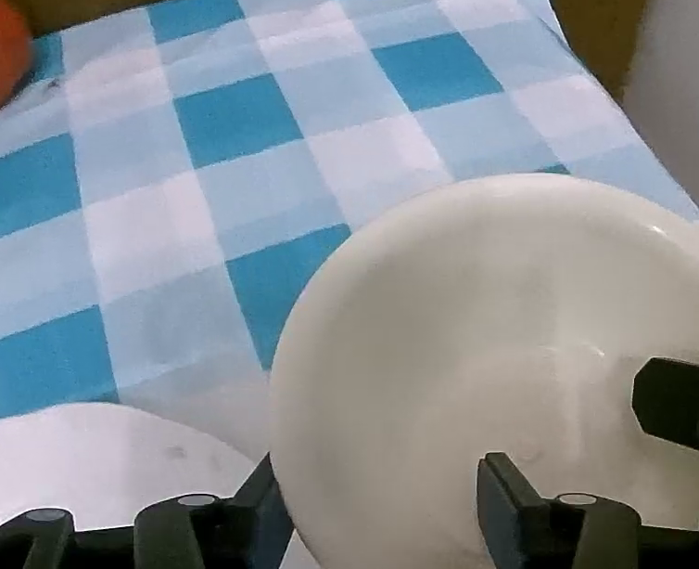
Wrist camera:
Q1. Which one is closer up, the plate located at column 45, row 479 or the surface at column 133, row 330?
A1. The plate located at column 45, row 479 is nearer the lens.

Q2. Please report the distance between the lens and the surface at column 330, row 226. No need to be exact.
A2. The camera is 30 cm from the surface at column 330, row 226.

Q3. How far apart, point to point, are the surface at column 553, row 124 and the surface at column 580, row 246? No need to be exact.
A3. Best guess: 19 cm.

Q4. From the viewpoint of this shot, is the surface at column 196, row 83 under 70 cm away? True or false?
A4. true

